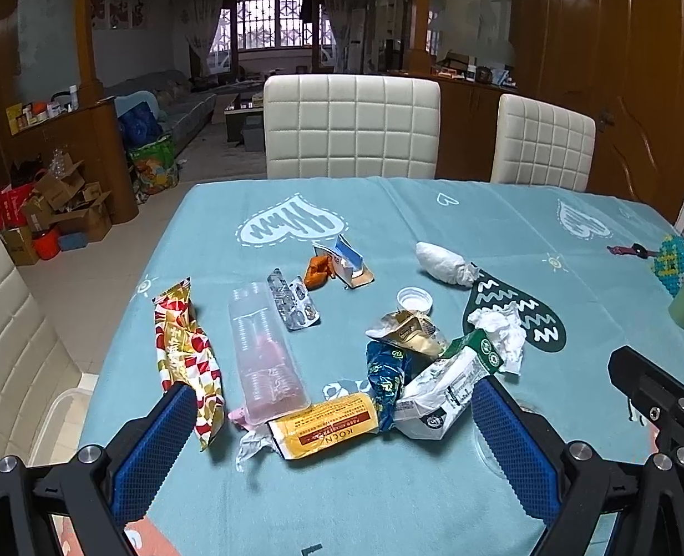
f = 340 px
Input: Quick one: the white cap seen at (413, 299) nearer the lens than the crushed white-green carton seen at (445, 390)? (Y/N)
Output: N
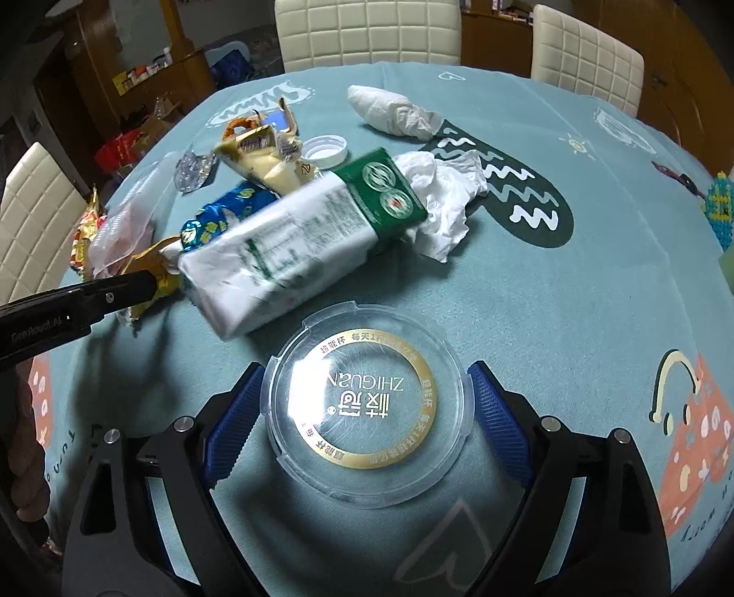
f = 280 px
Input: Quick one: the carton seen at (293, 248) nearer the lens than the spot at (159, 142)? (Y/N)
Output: Y
